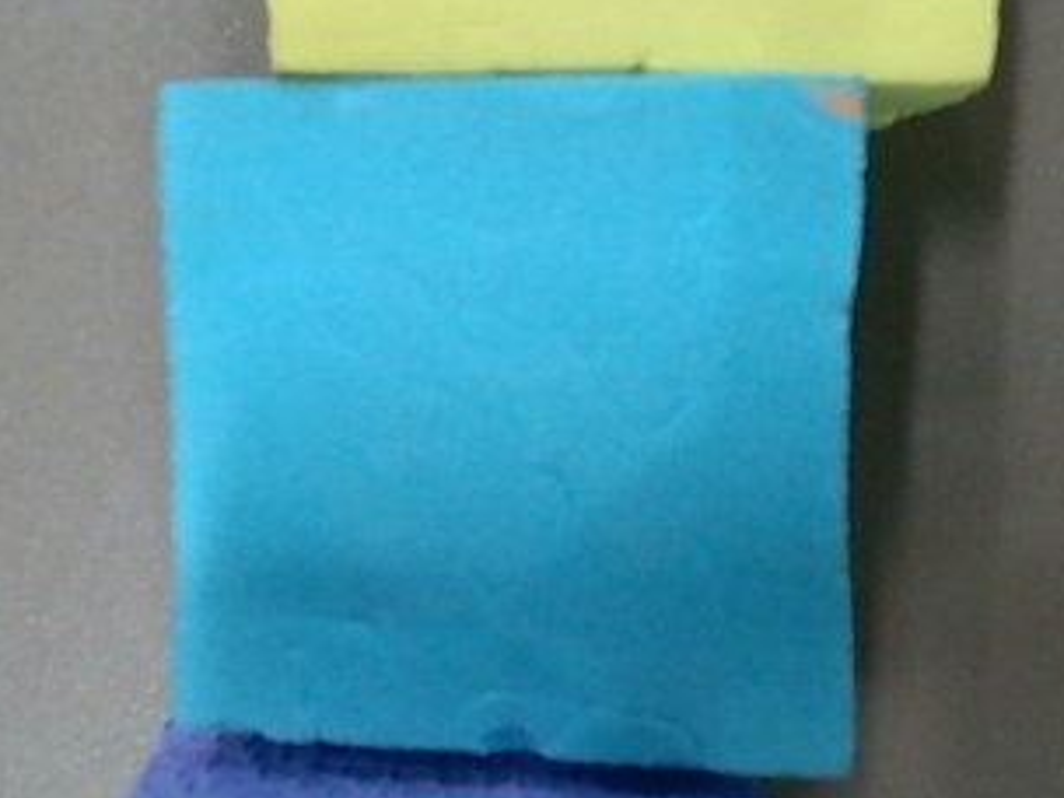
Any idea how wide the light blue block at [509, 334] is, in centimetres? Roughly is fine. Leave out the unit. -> 6
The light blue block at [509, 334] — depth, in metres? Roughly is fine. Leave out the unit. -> 0.11
